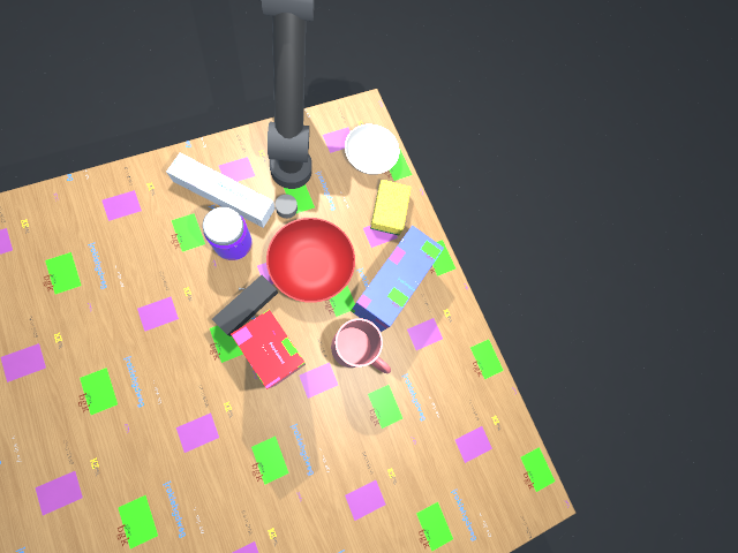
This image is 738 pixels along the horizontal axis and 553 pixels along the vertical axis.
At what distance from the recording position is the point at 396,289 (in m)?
0.691

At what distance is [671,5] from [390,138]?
2.208 meters

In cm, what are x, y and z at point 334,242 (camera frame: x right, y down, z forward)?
(-6.5, -6.5, 78.3)

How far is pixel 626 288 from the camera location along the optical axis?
1.665 metres

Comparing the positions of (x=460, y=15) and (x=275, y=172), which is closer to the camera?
(x=275, y=172)

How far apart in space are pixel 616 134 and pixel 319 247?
5.542 feet

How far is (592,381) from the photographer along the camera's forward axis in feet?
5.094

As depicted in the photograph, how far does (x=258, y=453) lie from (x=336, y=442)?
0.131m

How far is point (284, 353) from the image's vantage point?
22.99 inches

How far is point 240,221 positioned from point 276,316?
18.3 centimetres

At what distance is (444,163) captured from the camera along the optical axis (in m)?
1.676

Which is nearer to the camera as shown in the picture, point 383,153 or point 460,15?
point 383,153

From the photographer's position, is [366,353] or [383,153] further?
[383,153]

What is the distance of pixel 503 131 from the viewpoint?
68.97 inches

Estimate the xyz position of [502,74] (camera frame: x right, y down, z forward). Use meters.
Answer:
(0.587, -0.892, 1.820)

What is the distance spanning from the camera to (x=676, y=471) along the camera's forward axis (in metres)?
1.520

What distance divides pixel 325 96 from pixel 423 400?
134.9 cm

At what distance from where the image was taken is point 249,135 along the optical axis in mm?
825

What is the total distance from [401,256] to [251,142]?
0.389m

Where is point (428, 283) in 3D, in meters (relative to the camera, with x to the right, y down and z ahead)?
(0.116, 0.015, 0.808)

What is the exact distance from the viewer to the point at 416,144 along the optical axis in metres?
1.677
